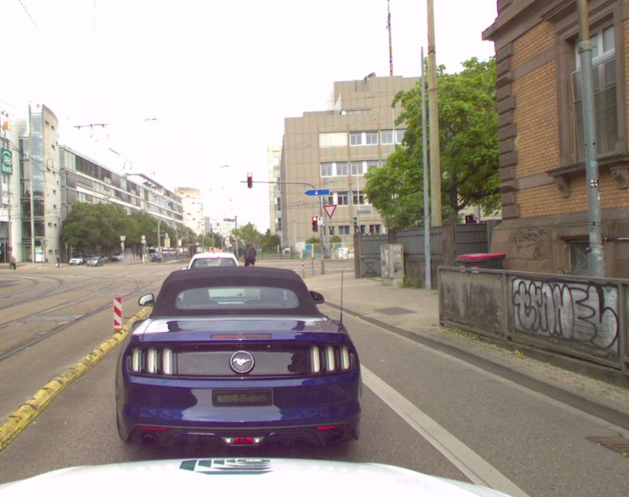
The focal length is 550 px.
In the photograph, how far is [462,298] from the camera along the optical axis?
9314 mm

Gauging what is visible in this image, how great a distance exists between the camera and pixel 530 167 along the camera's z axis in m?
12.5

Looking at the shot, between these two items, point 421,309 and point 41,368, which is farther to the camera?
point 421,309

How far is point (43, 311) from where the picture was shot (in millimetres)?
13817

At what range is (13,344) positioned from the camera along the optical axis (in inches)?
332

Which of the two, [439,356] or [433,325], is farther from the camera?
[433,325]

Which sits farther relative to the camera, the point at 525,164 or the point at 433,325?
the point at 525,164

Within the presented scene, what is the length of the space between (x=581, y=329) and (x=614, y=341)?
45cm

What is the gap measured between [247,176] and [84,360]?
22949 millimetres

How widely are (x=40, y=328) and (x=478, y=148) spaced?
67.5 ft

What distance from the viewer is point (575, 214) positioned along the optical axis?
36.5 ft

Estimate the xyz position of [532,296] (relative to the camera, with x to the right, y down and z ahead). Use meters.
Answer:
(2.60, 0.60, 7.49)

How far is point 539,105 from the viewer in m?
12.1

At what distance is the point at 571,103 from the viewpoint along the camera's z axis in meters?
11.3

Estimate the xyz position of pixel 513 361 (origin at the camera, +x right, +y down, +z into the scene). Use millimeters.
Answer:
(2297, 1353, 7241)

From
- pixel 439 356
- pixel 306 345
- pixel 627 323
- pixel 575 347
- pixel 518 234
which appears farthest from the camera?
pixel 518 234

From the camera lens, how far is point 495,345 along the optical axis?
825cm

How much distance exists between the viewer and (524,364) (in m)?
7.10

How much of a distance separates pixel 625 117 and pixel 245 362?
28.7ft

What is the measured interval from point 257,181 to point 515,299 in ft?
75.5

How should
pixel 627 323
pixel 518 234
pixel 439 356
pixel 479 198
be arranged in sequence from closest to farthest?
pixel 627 323
pixel 439 356
pixel 518 234
pixel 479 198

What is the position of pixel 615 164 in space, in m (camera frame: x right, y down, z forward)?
(4.69, -1.33, 9.97)

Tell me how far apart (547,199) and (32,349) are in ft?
33.1
